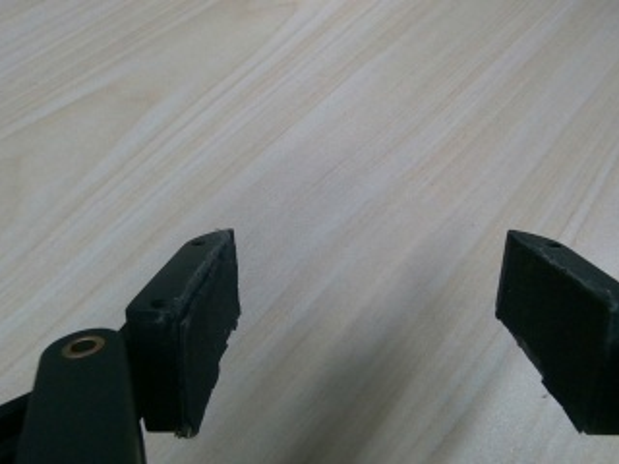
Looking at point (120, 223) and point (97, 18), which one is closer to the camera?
point (120, 223)

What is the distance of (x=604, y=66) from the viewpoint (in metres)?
0.181

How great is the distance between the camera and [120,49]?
18.4 cm

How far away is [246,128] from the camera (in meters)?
0.168

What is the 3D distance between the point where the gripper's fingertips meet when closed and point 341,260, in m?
0.033

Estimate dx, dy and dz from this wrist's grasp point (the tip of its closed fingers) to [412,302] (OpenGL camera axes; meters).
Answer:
(0.019, -0.016, -0.027)

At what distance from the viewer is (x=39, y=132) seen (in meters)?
0.166

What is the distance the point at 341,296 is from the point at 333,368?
0.91 inches

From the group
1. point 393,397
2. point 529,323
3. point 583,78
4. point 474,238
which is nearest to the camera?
point 529,323

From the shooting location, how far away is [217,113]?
171mm

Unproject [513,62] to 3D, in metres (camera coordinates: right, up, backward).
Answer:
(0.091, 0.076, -0.182)

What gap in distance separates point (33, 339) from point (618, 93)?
0.798 feet

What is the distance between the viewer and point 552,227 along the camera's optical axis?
150 millimetres

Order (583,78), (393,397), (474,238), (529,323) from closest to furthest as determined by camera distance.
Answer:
(529,323) < (393,397) < (474,238) < (583,78)

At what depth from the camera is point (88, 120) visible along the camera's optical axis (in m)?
0.169

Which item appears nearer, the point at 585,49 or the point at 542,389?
the point at 542,389

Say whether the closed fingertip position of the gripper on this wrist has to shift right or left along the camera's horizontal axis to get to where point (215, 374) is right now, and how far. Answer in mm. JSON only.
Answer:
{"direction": "left", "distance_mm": 35}

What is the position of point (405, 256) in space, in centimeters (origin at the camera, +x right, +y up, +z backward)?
(3.4, -0.9, -14.6)

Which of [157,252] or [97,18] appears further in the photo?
[97,18]

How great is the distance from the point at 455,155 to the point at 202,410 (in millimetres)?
131

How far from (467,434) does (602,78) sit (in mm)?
163

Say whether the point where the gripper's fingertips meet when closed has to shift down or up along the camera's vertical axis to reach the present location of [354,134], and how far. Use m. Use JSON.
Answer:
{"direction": "up", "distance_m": 0.046}

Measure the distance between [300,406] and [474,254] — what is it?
79 mm

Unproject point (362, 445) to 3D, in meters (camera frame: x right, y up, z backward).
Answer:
(0.016, -0.063, -0.123)

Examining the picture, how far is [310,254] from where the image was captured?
14.7 centimetres

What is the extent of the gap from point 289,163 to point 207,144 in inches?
1.29

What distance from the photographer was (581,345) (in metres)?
0.072
